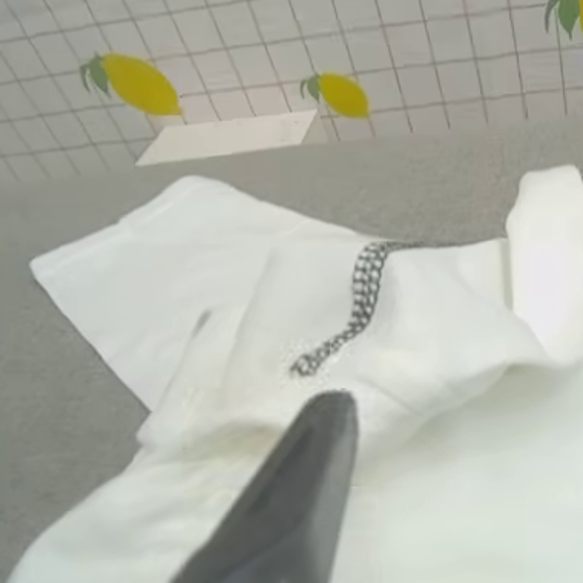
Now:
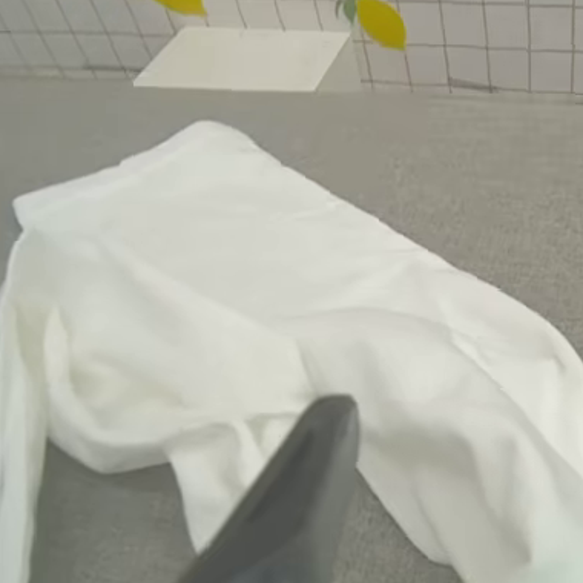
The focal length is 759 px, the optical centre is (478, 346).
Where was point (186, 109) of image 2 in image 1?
[170, 172]
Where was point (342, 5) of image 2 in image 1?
[306, 85]
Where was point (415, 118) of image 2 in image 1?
[371, 149]
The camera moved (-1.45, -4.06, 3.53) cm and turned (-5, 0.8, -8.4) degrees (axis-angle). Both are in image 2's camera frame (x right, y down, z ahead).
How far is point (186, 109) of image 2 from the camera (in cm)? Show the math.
Same point in image 1: (170, 172)
Lens distortion: small
Corrected for the turn = (170, 172) rotated by (5, -0.8, 8.4) degrees = (184, 54)
Parallax in y = 54 - 109 = -55 px
Pixels from centre = 54 - 346 = -292 px
Depth = (focal length × move down - pixels from centre × move ahead) / parallax = (759 × (-4.06) - (-292) × 3.53) / (-55) = (-3081.54 - (-1030.76)) / (-55) = -2050.78 / (-55) = 37.3 cm
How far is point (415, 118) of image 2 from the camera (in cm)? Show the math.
Same point in image 1: (371, 149)
Lens distortion: small
Corrected for the turn = (371, 149) rotated by (5, -0.8, 8.4) degrees = (393, 61)
Parallax in y = 61 - 118 = -57 px
Pixels from centre = 61 - 346 = -285 px
Depth = (focal length × move down - pixels from centre × move ahead) / parallax = (759 × (-4.06) - (-285) × 3.53) / (-57) = (-3081.54 - (-1006.05)) / (-57) = -2075.49 / (-57) = 36.4 cm
